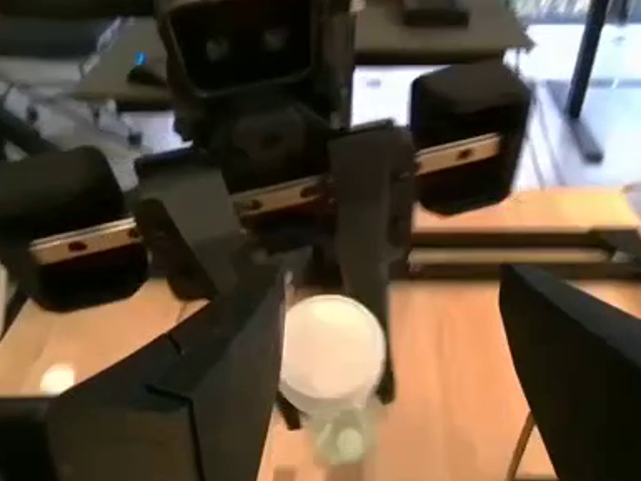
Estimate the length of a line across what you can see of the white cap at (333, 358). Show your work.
Physical size ≈ 2.8 cm
Edge pixels: (328, 412), (339, 297)
Apparent size = √((339 − 328)² + (412 − 297)²) = 116 px
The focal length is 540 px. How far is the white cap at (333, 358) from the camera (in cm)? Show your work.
Depth = focal length × physical size ÷ apparent size = 540 × 2.8 ÷ 116 = 13.0 cm
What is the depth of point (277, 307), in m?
0.092
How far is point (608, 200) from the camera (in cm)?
75.5
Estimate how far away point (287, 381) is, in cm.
12.5
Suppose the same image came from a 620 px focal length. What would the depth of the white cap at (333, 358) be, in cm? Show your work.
Depth = focal length × physical size ÷ apparent size = 620 × 2.8 ÷ 116 = 15.0 cm
